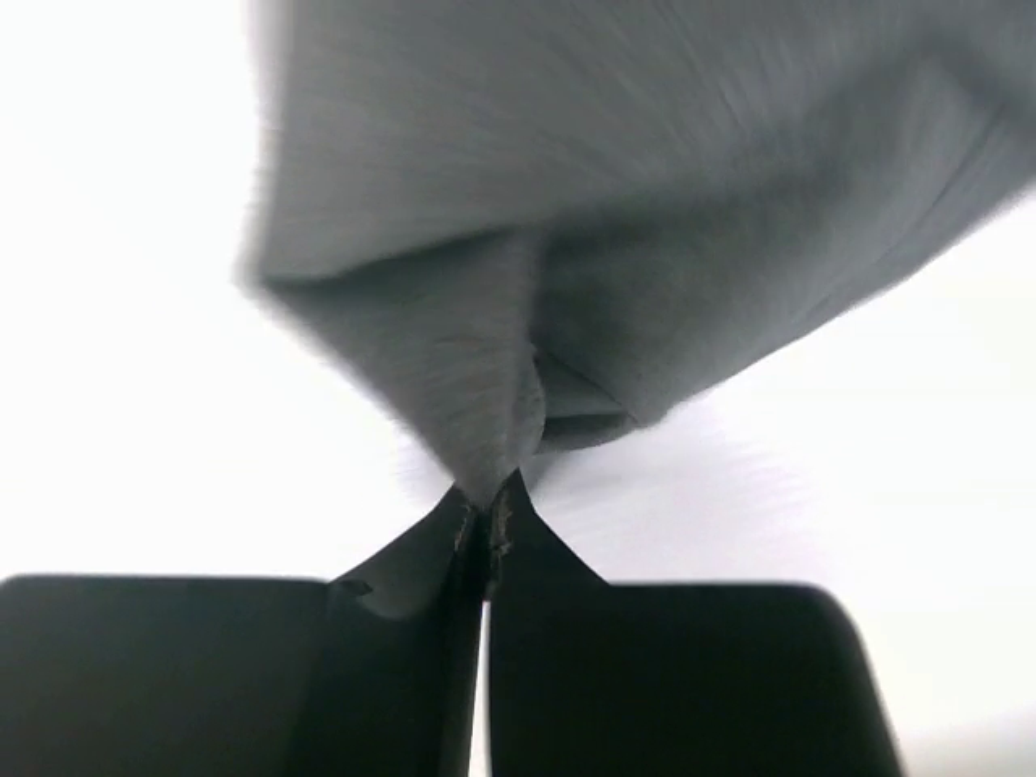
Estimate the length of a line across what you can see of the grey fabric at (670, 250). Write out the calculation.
Actual span ≈ 18.9 cm
Edges: (259, 250), (941, 250)
Apparent span = 941 − 259 = 682 px
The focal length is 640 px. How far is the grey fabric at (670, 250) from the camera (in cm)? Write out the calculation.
Distance from the camera = focal length × actual span ÷ apparent span = 640 × 18.9 ÷ 682 = 17.7 cm
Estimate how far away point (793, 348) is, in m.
0.187
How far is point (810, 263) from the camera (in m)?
0.180
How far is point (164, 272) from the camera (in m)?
0.159
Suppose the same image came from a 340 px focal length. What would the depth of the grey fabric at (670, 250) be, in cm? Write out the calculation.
Distance from the camera = focal length × actual span ÷ apparent span = 340 × 18.9 ÷ 682 = 9.4 cm
